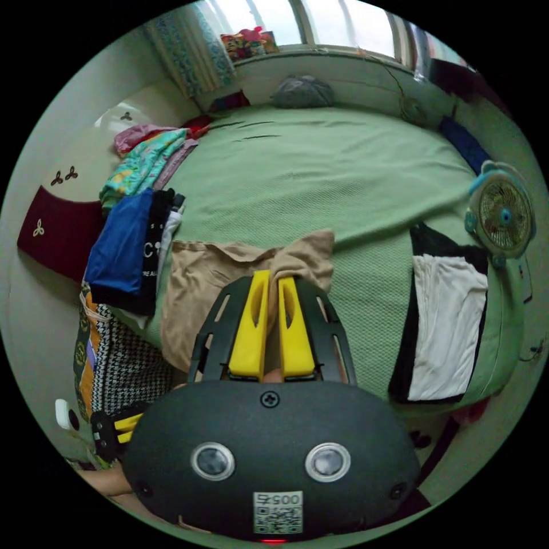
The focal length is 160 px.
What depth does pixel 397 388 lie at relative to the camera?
214mm

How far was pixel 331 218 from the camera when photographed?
0.378m

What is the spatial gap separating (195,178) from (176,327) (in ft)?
1.968

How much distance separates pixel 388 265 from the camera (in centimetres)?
30.6

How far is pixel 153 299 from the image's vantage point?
40.7cm

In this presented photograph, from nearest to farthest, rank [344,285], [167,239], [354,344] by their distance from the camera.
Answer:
[354,344], [344,285], [167,239]

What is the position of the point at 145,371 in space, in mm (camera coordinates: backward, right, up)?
(-622, -703, -510)

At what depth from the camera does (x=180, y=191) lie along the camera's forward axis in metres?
0.562

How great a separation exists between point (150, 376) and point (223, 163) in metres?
1.167

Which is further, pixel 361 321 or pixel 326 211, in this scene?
pixel 326 211

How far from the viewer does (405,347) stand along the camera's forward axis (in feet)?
0.792

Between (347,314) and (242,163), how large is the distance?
0.627 metres

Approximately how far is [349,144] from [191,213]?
0.678 metres

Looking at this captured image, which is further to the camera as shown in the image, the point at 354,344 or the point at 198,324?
the point at 198,324

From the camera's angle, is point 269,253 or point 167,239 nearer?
point 269,253

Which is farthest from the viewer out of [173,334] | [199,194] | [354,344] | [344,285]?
[199,194]

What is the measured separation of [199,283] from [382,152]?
2.696 ft

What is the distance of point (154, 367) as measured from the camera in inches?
26.97

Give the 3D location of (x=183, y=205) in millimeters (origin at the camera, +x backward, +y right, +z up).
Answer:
(-506, -332, 267)

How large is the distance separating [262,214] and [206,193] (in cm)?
25.6

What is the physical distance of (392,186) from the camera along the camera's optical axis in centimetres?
36.8

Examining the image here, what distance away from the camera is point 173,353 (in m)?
0.370

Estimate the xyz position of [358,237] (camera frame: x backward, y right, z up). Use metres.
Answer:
(-0.327, 0.190, 0.091)
